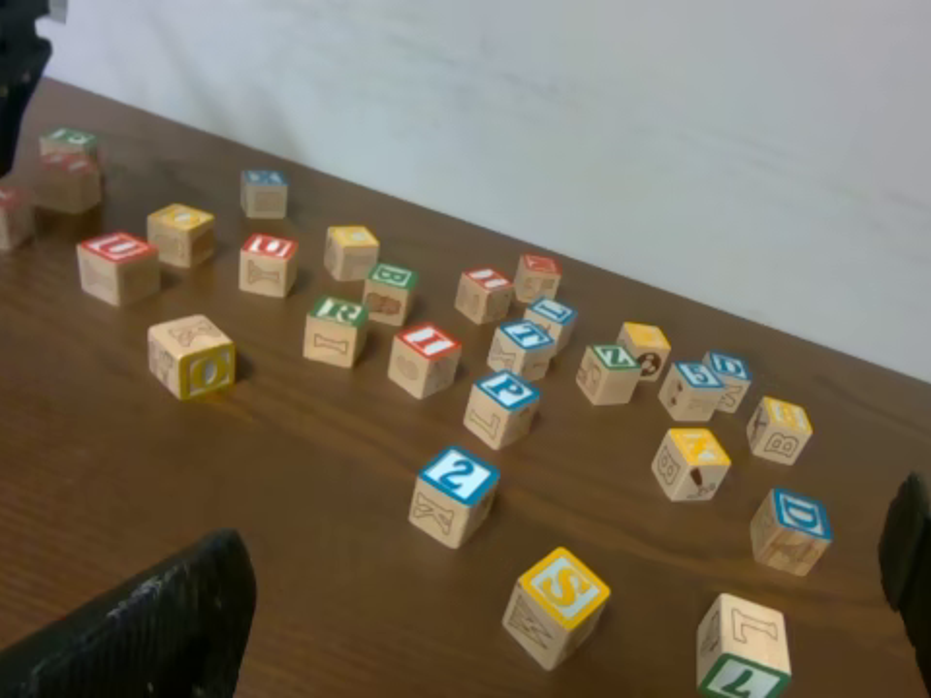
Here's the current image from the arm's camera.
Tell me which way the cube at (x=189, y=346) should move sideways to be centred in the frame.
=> Right
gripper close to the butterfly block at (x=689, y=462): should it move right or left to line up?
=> Right
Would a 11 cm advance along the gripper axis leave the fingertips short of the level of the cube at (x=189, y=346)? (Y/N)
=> Y
